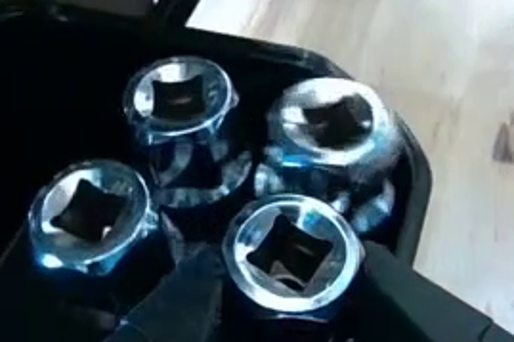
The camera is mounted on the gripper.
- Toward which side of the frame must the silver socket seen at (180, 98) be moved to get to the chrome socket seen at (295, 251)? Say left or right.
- right
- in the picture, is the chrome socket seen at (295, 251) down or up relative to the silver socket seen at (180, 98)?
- down
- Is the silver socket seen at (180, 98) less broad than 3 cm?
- yes
